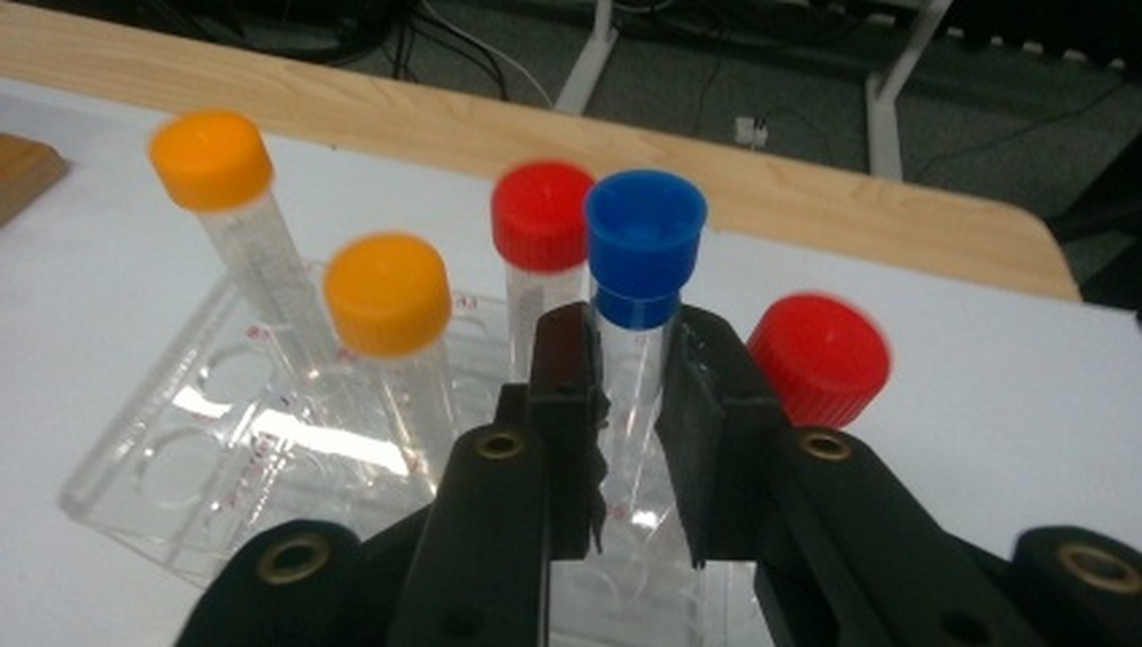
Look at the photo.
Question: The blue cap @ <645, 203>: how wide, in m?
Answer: 0.013 m wide.

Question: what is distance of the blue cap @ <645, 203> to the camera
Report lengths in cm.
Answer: About 6.9 cm.

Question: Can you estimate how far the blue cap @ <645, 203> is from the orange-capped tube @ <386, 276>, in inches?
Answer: Somewhere around 2.0 in.

